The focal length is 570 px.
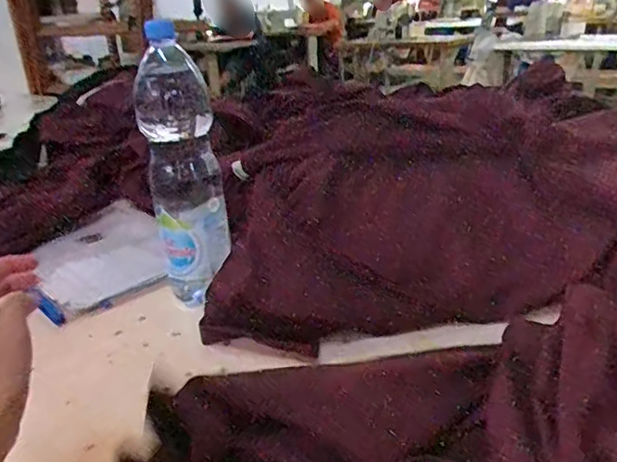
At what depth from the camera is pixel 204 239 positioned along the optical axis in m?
0.693

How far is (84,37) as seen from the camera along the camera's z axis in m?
2.534

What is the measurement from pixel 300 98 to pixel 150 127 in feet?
0.918

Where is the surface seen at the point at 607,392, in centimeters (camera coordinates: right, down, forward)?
(20.8, 11.3, 39.8)

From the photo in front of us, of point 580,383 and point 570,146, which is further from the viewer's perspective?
point 570,146

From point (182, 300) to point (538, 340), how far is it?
1.423ft

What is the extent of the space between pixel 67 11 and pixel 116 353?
218.5cm

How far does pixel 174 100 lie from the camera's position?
64.7 cm

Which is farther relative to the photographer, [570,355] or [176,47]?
[176,47]

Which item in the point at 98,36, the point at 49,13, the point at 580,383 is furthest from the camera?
the point at 98,36

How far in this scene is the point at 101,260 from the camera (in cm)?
82.8

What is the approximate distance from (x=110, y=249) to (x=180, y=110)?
0.277m

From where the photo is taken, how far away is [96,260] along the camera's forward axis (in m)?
0.826

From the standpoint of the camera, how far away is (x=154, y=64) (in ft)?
2.054

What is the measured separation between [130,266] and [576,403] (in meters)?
0.664

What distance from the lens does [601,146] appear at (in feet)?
2.582

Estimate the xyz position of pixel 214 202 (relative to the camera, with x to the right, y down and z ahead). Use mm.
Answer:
(-113, -34, 687)

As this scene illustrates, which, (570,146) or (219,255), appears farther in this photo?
(570,146)

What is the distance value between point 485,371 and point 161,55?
1.519 ft

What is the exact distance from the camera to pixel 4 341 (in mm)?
364

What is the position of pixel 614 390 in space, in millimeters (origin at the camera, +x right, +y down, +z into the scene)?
(214, 112, 400)

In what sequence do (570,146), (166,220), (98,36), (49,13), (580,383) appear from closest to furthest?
(580,383)
(166,220)
(570,146)
(49,13)
(98,36)

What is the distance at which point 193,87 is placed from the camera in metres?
0.663
